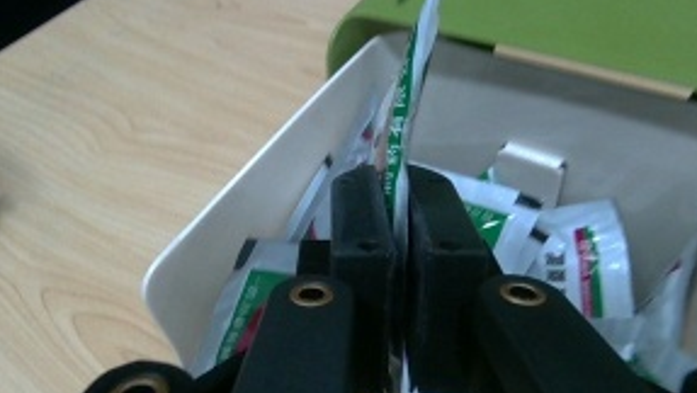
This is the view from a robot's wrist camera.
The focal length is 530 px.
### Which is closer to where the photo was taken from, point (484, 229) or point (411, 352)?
I'd say point (411, 352).

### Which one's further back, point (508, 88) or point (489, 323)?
The farther one is point (508, 88).

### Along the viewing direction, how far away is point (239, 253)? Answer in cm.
15.8 cm or so.

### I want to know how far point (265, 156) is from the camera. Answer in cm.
About 16.8 cm from the camera.

